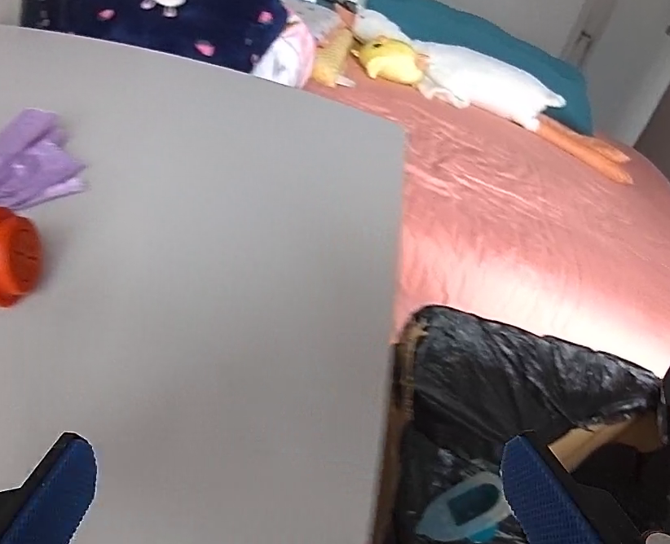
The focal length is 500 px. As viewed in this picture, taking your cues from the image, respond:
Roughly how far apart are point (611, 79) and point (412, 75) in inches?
124.65

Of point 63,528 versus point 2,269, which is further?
point 2,269

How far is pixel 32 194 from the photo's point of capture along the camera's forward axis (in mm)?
242

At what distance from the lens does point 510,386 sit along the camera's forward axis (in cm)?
45.1

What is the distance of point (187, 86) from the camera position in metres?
0.409

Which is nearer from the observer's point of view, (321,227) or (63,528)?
(63,528)

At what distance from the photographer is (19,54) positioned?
1.270 ft

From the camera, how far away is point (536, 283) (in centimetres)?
92.8

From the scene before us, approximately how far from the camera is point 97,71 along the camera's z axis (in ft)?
1.281

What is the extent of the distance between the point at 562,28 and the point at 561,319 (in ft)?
8.126

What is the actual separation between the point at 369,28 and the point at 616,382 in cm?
144.6

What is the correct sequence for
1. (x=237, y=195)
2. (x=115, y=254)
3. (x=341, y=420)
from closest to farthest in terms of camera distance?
(x=341, y=420)
(x=115, y=254)
(x=237, y=195)

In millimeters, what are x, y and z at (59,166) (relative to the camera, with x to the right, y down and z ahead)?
(-163, -66, 264)

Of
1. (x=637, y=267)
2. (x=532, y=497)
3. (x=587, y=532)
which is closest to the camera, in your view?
(x=587, y=532)

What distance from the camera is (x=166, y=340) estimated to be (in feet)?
0.697

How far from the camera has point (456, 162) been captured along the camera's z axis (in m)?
1.173

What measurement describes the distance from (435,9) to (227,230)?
6.067 ft

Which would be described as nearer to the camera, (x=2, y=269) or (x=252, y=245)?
(x=2, y=269)

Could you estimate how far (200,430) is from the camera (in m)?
0.186

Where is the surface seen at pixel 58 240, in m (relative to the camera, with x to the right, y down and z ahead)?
(-0.143, -0.019, 0.233)

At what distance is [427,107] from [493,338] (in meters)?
1.109

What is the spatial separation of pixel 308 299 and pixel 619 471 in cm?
44.6

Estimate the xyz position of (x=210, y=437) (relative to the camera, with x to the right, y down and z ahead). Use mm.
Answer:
(-49, 65, 186)
